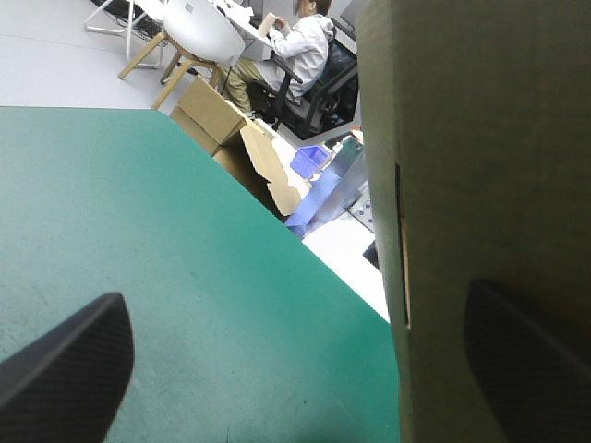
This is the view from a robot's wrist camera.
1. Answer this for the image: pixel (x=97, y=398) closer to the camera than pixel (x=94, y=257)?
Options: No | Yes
Yes
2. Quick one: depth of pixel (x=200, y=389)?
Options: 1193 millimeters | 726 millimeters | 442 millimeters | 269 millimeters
442 millimeters
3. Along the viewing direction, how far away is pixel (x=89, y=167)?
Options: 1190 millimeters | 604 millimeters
604 millimeters
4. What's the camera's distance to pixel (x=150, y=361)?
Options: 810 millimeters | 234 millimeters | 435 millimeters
435 millimeters
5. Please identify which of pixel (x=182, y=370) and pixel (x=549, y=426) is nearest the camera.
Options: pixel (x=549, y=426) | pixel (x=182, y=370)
pixel (x=549, y=426)
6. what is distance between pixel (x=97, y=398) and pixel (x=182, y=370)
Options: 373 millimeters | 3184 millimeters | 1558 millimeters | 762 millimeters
373 millimeters
